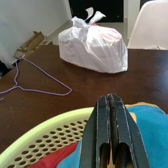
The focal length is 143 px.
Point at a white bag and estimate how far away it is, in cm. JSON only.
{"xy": [92, 47], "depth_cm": 40.2}
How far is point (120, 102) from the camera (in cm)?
9.2
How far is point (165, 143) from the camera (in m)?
0.158
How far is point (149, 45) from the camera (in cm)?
92.4
